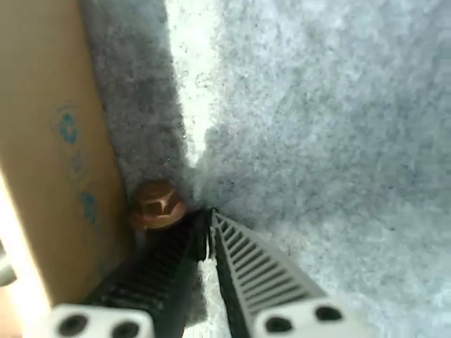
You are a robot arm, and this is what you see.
- Let's figure out how wide the copper-headed bolt at (156,205) is.
- The copper-headed bolt at (156,205): about 1.8 cm.
- What's the range from the camera to the copper-headed bolt at (156,205)?
- Around 10.0 cm.
